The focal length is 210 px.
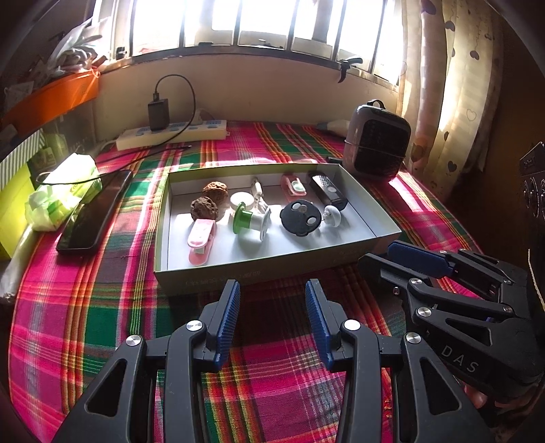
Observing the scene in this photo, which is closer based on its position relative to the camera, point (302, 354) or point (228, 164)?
point (302, 354)

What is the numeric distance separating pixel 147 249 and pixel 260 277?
12.1 centimetres

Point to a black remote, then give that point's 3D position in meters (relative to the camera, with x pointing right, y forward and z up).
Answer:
(326, 189), at (0.070, 0.262, 0.054)

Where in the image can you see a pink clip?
(202, 240)

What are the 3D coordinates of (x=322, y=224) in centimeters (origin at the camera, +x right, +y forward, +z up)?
(6.0, 24.7, 0.9)

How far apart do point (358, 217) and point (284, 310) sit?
0.17 m

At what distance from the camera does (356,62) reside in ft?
1.41

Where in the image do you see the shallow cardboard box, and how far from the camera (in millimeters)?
[371,245], 195 millimeters

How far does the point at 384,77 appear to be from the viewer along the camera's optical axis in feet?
1.64

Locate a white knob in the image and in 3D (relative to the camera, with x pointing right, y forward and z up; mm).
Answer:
(333, 215), at (70, 234, 19)

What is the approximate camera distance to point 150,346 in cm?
6.6

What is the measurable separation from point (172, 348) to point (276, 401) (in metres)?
0.10

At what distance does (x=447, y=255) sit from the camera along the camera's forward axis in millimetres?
115

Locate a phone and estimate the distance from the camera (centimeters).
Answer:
[95, 211], 20.5 centimeters

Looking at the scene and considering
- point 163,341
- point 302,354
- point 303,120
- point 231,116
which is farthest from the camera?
point 303,120

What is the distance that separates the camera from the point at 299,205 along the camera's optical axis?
0.23 m

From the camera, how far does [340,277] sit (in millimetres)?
196

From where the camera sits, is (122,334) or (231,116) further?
(231,116)

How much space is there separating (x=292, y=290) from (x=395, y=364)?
0.409 ft

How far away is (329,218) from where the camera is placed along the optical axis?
0.23 m

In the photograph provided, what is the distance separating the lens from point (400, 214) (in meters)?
0.29

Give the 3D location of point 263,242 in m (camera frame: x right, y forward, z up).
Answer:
(-0.009, 0.216, -0.011)

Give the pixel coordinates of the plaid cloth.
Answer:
(102, 324)
